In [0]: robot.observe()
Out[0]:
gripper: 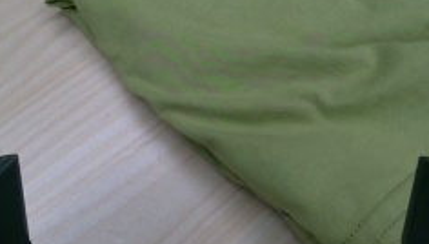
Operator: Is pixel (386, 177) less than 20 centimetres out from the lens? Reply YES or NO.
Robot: YES.
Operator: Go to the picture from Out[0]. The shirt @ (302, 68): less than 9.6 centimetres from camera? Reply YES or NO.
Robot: NO.
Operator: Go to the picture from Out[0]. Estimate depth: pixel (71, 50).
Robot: Approximately 20.9 centimetres.
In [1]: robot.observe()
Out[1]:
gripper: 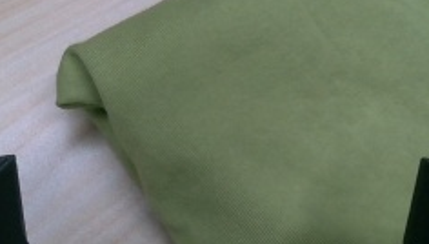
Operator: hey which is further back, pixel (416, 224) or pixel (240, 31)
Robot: Pixel (240, 31).
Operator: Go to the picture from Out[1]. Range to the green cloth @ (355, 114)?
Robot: Approximately 13.1 centimetres.
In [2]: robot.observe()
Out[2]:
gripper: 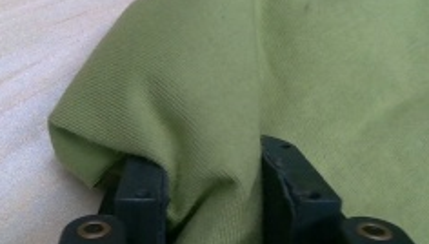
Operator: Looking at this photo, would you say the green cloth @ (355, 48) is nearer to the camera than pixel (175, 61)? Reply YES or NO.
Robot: NO.
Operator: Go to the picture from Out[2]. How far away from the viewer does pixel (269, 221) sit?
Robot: Approximately 8.4 centimetres.
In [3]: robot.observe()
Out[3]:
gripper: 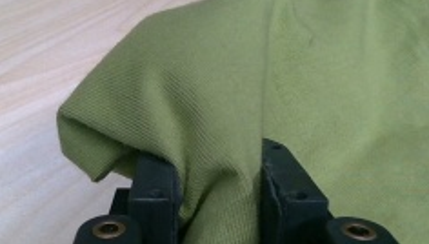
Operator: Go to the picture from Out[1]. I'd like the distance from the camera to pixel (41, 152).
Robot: Approximately 13.0 centimetres.
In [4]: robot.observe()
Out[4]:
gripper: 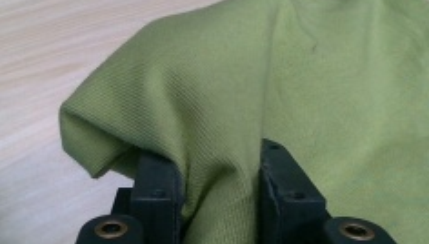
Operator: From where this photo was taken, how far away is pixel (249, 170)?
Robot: Approximately 8.7 centimetres.
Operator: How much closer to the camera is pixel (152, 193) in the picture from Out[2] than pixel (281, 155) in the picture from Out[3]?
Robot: 2.0 centimetres.
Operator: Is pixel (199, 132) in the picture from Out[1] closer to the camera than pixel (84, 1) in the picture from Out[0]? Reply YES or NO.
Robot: YES.
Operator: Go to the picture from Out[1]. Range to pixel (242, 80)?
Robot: Approximately 12.3 centimetres.
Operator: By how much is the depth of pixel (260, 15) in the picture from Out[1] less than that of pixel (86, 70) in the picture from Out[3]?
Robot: 7.3 centimetres.
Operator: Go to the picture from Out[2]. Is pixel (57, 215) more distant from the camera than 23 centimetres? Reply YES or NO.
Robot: NO.
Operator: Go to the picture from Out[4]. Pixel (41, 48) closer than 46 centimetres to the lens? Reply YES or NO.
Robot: YES.
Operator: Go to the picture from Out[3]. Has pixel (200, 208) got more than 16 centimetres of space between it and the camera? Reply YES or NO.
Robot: NO.
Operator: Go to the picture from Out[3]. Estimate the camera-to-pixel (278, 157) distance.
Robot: Approximately 9.5 centimetres.
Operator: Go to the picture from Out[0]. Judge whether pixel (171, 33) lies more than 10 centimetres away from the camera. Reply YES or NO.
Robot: YES.
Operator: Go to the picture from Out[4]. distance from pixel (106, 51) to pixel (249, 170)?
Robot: Approximately 23.0 centimetres.
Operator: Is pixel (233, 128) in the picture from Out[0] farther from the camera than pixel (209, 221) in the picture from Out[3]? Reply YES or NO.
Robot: YES.
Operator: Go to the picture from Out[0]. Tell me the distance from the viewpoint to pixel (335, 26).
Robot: Approximately 20.1 centimetres.
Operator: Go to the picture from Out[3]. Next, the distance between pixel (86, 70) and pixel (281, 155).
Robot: Approximately 14.2 centimetres.
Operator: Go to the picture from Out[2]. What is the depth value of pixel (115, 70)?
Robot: Approximately 9.1 centimetres.
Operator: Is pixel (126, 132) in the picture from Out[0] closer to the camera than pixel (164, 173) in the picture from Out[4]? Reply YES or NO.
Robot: NO.
